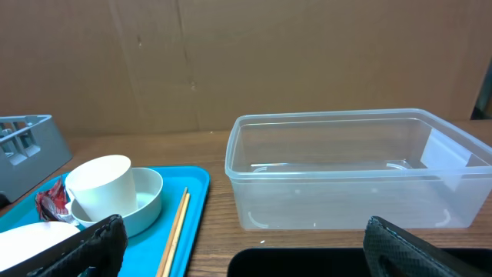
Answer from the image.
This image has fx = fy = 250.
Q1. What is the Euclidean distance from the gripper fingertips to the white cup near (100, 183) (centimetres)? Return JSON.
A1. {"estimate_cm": 29.4}

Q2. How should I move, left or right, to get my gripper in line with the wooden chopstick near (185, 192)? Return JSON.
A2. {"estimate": "left"}

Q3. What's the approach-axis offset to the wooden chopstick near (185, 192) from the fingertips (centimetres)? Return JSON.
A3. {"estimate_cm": 26.3}

